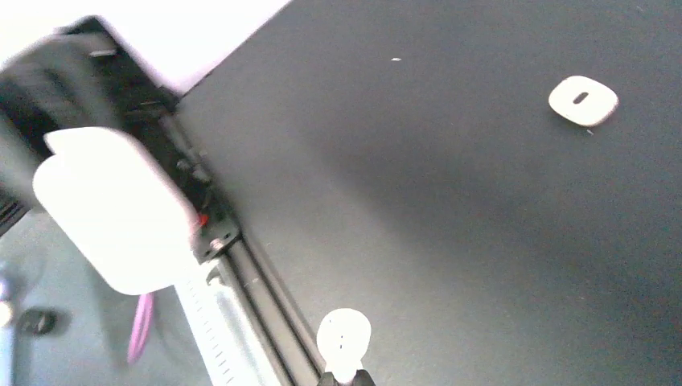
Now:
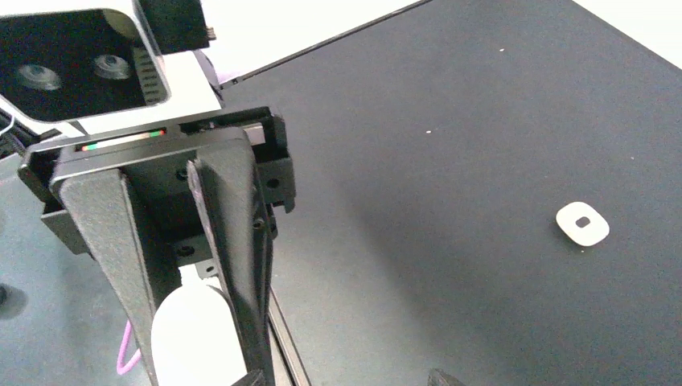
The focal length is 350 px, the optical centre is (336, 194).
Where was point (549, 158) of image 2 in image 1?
[535, 41]
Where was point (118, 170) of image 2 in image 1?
out of view
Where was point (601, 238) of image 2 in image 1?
[608, 111]
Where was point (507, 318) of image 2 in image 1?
[510, 227]
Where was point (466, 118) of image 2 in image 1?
[434, 31]
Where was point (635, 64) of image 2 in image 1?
out of view
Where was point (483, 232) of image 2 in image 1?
[471, 143]
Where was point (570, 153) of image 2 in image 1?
[560, 29]
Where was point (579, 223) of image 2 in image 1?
[577, 100]
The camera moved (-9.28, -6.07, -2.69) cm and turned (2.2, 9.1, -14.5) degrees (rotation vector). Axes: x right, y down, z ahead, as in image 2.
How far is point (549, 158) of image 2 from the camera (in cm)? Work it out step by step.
In image 1: (535, 41)
Lens distortion: small
With the camera's turn undone = (535, 41) rotated by (-2.2, -9.1, 14.5) degrees = (492, 111)
Disparity in x = 492 - 549 = -57 px
Pixels from centre = 492 - 336 = 156 px
Depth = (focal length · move right - pixels from centre · move ahead) / disparity = (350 · (-9.28) - 156 · (-2.69)) / (-57) = (-3248 - (-419.64)) / (-57) = -2828.36 / (-57) = 49.6 cm
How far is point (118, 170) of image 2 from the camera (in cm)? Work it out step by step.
In image 1: out of view, so can't triangulate
Depth by eye ≈ 12.1 cm
